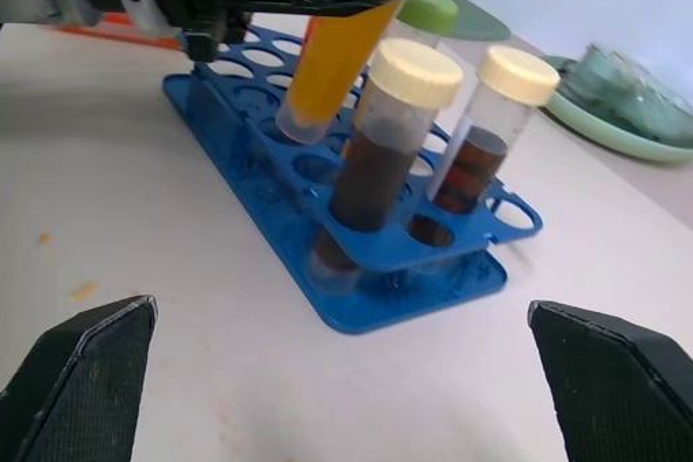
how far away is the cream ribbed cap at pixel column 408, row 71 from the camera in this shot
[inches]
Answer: 7.6in
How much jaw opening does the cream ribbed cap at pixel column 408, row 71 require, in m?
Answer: 0.033m
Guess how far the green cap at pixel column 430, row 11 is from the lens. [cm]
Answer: 26.1cm
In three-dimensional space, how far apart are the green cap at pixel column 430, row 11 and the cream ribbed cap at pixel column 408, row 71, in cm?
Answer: 9.2cm
